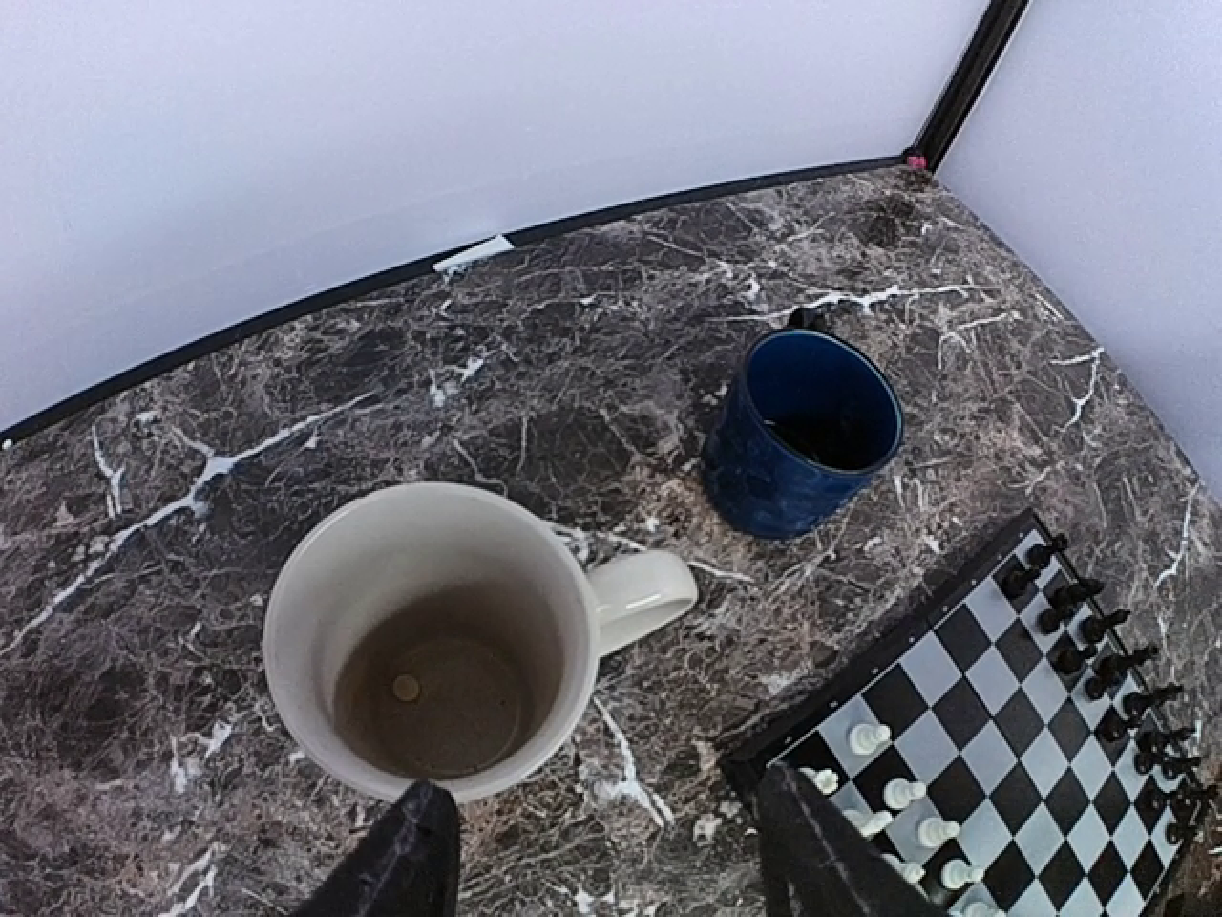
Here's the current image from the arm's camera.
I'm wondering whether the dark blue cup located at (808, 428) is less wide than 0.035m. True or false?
False
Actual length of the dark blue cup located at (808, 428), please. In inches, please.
4.4in
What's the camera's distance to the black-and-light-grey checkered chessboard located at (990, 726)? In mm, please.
297mm
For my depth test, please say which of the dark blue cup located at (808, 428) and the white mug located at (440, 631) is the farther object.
The dark blue cup
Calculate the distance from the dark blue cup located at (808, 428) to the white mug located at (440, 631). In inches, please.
9.2in
